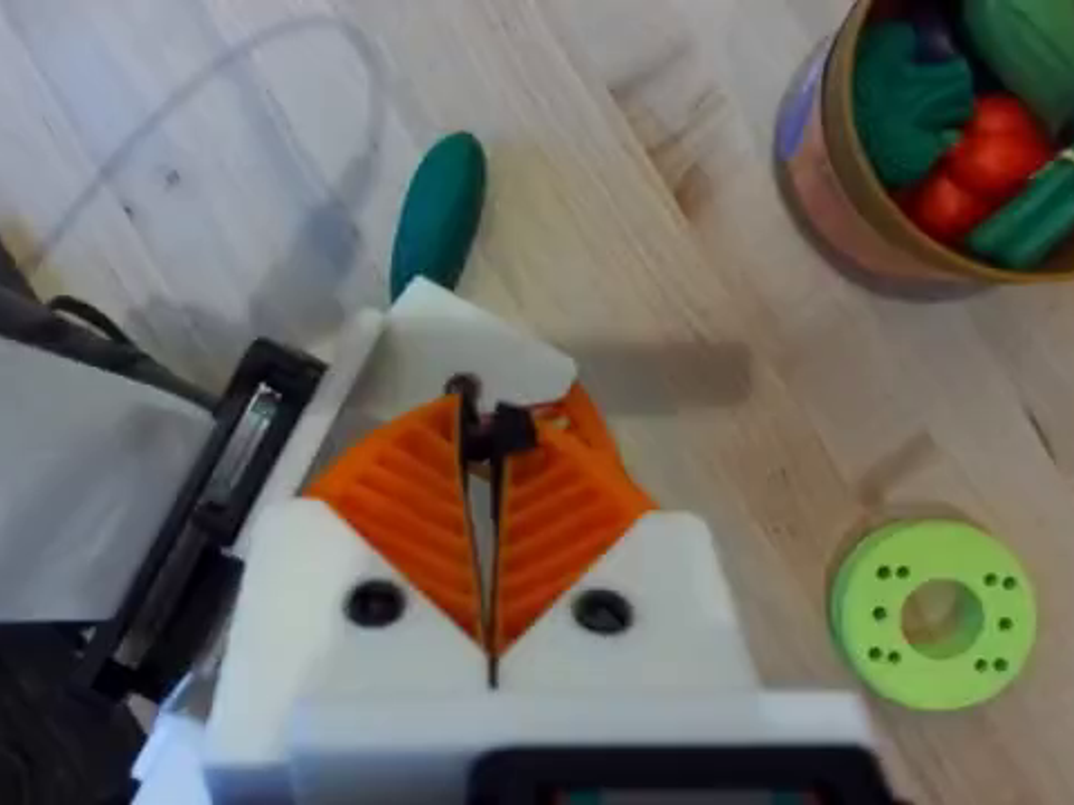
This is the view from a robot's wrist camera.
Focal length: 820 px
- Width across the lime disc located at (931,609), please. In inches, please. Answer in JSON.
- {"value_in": 3.6}
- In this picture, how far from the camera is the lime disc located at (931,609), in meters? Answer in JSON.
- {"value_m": 0.392}
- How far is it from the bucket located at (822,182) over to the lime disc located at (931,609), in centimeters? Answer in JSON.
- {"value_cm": 21.4}
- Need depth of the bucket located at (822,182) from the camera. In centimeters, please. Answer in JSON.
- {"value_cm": 33.1}
